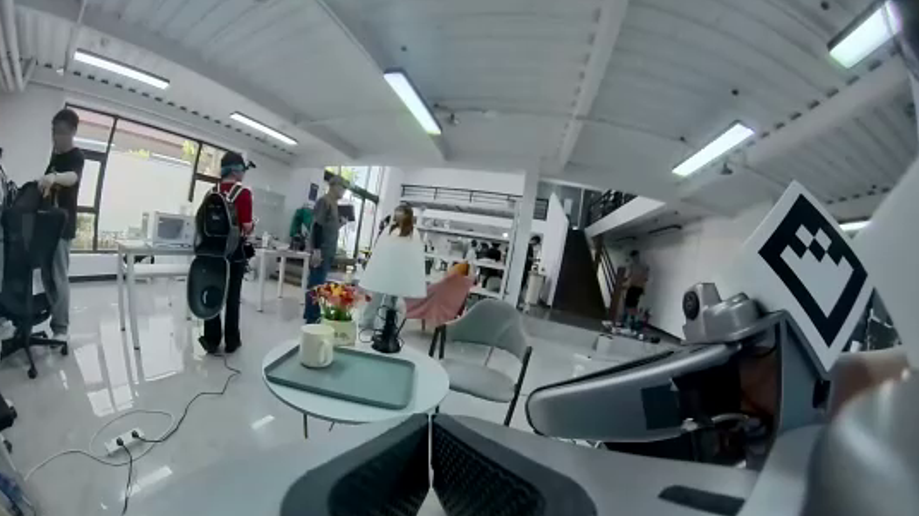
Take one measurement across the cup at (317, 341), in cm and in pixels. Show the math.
True size ≈ 10.4 cm
Opposite edges: (317, 324), (317, 367)
Size in pixels = 367 − 324 = 43 px
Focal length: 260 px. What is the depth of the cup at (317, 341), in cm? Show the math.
Distance from the camera = focal length × true size ÷ size in pixels = 260 × 10.4 ÷ 43 = 62.9 cm
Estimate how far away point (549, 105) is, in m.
2.354
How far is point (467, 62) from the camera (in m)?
1.983
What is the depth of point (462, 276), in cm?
257.2
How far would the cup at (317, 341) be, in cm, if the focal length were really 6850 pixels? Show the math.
Distance from the camera = focal length × true size ÷ size in pixels = 6850 × 10.4 ÷ 43 = 1656.7 cm
